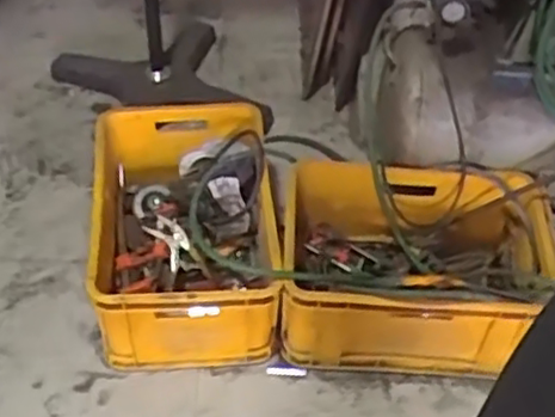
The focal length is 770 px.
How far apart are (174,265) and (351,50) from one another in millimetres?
913

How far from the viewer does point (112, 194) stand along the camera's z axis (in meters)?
1.765

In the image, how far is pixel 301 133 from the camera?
7.013 ft

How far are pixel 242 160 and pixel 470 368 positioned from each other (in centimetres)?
66.9

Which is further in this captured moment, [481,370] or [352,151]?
[352,151]

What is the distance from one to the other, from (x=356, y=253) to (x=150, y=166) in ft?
1.788

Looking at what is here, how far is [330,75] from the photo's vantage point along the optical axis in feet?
7.569

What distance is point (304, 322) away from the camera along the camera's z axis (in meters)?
1.500

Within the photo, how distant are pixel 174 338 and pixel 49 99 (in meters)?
1.023

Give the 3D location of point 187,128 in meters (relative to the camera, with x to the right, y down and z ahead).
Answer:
(-0.213, -0.191, 1.851)

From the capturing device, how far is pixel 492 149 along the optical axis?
1675 millimetres

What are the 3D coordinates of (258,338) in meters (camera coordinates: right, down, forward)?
(-0.040, 0.271, 1.609)

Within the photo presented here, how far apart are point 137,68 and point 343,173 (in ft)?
2.595

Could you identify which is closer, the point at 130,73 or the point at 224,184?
the point at 224,184

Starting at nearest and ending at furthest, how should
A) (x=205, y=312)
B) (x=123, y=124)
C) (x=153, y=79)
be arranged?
(x=205, y=312)
(x=123, y=124)
(x=153, y=79)

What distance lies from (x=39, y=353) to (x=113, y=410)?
0.672 ft

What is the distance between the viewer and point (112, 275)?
1597 millimetres

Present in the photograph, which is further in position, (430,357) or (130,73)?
(130,73)

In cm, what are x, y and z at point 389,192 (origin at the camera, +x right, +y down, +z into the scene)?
(25.1, -3.5, 172.4)

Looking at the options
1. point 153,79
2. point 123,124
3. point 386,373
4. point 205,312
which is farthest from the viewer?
point 153,79

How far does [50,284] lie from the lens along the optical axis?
1.791 metres

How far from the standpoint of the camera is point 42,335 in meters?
1.669

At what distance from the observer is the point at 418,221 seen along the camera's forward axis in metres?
1.766
